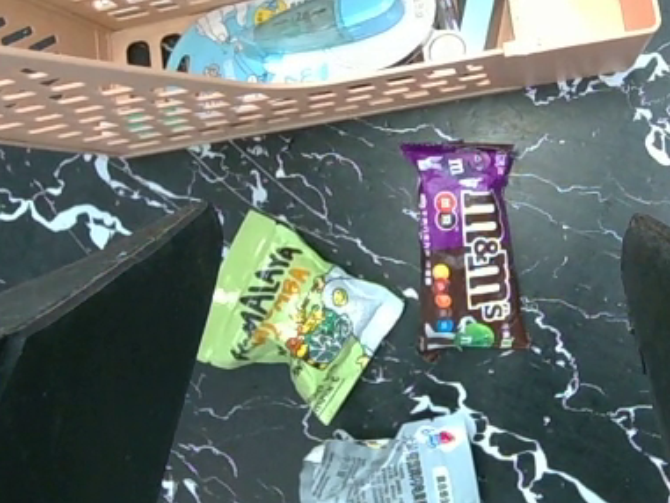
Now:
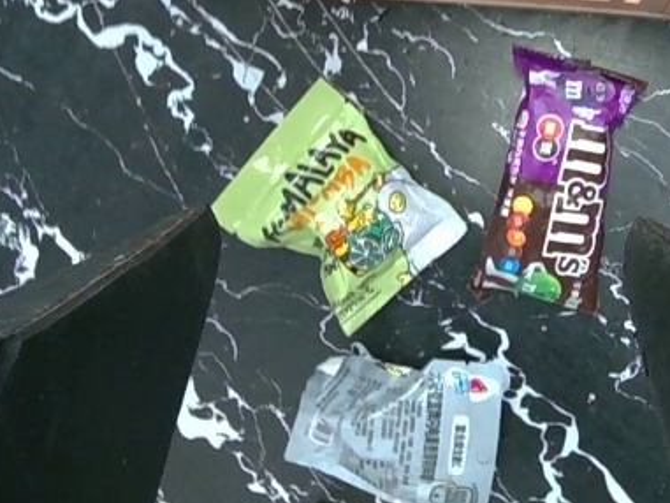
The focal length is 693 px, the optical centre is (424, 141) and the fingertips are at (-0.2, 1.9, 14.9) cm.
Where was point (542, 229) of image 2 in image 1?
[462, 287]
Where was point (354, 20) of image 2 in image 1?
[268, 153]
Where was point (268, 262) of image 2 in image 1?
[244, 380]
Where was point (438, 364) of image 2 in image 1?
[408, 427]
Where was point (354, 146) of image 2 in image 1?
[292, 260]
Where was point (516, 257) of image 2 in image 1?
[448, 317]
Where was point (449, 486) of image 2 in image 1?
out of view
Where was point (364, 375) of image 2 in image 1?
[348, 455]
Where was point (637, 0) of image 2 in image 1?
[487, 82]
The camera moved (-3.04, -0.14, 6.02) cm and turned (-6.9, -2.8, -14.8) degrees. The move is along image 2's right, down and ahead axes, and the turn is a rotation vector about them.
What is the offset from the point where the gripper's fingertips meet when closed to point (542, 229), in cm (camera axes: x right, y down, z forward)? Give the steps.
Same point in image 1: (462, 287)
Lens distortion: small
With the camera's turn undone = (462, 287) rotated by (6.9, 2.8, 14.8) degrees = (467, 212)
Shift in x = 467 - 542 = -75 px
Pixels from centre = 467 - 424 = 43 px
Depth = (focal length · move right - pixels from centre · move ahead) / shift = (693 · (-3.04) - 43 · 6.02) / (-75) = (-2106.72 - 258.86) / (-75) = -2365.58 / (-75) = 31.5 cm
Right of the camera = (x - centre x) · depth / focal length = (542 - 424) · 31.5 / 693 = 5.4 cm
Down from the camera = (y - centre y) · depth / focal length = (229 - 141) · 31.5 / 693 = 4.0 cm
From the fingertips = (right, down, depth) - fingertips = (5.4, 4.0, 31.5) - (-0.2, 1.9, 14.9) = (5.6, 2.1, 16.6) cm
Between the fingers? no
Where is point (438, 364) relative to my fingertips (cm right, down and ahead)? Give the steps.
Same point in image 1: (408, 427)
Lens distortion: small
With the camera's turn undone = (408, 427) rotated by (6.9, 2.8, 14.8) degrees = (382, 325)
Shift in x = 382 - 438 = -56 px
Pixels from centre = 382 - 424 = -42 px
Depth = (focal length · move right - pixels from centre · move ahead) / shift = (693 · (-3.04) - (-42) · 6.02) / (-56) = (-2106.72 - (-252.84)) / (-56) = -1853.88 / (-56) = 33.1 cm
Right of the camera = (x - centre x) · depth / focal length = (438 - 424) · 33.1 / 693 = 0.7 cm
Down from the camera = (y - centre y) · depth / focal length = (364 - 141) · 33.1 / 693 = 10.7 cm
From the fingertips = (right, down, depth) - fingertips = (0.7, 10.7, 33.1) - (-0.2, 1.9, 14.9) = (0.9, 8.8, 18.2) cm
Between the fingers? no
